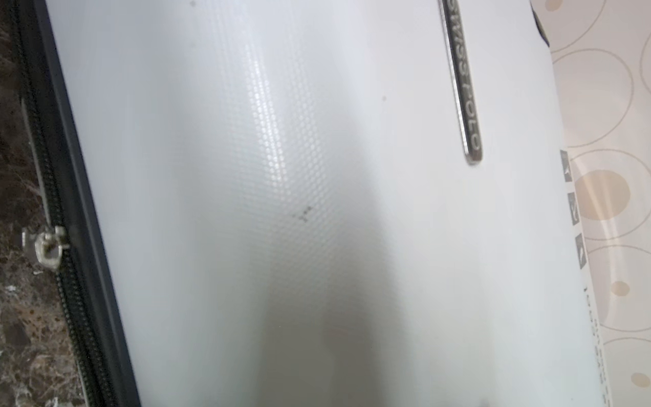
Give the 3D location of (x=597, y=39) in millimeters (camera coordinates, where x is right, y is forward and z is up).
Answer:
(311, 407, 173)

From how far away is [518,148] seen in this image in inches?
6.14

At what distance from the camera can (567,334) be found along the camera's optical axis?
154 mm

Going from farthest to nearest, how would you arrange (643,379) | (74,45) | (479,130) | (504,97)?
(643,379) > (504,97) > (479,130) > (74,45)

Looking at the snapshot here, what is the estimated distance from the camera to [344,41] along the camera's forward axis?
0.276 ft

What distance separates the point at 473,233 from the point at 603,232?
432 mm

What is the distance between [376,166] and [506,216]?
7.7cm

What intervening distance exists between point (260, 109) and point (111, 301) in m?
0.06

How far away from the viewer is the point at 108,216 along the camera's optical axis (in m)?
0.09

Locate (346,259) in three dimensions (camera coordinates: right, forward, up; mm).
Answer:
(5, 77, -12)

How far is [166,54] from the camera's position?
80 mm

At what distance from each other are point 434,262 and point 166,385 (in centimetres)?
7.4

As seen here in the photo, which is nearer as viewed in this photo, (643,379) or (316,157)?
(316,157)

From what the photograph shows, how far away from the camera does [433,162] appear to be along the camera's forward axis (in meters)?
0.10

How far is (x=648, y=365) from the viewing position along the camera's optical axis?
0.40 meters

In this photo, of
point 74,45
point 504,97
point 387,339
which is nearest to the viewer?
point 387,339

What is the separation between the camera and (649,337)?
0.40 metres

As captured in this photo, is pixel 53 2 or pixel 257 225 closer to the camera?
pixel 257 225

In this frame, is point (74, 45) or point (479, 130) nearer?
point (74, 45)

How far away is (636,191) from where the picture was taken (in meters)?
0.40

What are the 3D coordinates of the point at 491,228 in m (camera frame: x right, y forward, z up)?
(0.058, 0.120, -0.008)

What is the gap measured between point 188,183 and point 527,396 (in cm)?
12.4

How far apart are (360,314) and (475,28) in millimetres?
125
